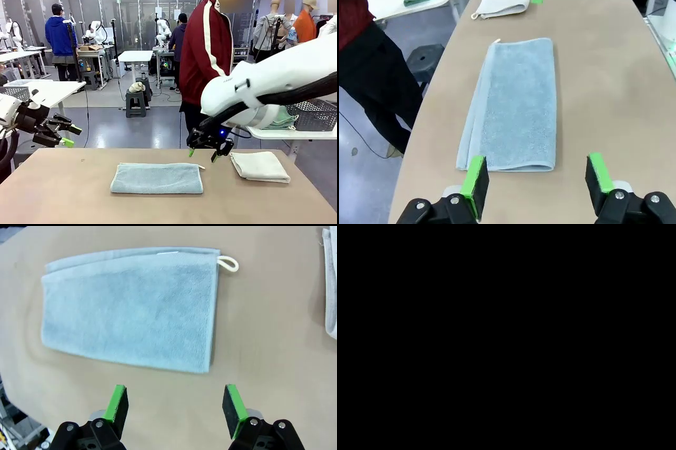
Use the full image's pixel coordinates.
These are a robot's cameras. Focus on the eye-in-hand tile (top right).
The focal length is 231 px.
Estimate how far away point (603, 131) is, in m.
0.42
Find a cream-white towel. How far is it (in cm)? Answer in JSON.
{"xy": [503, 2], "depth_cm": 71.8}
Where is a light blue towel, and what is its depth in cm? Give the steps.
Pixel: (516, 100)
Endpoints: (470, 104), (556, 104)
Span in pixels = 556 − 470 = 86 px
True span ≈ 18.2 cm
Distance from the camera = focal length × true span / span in pixels = 231 × 18.2 / 86 = 48.9 cm
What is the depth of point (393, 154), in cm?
140.5
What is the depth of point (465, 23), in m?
0.70
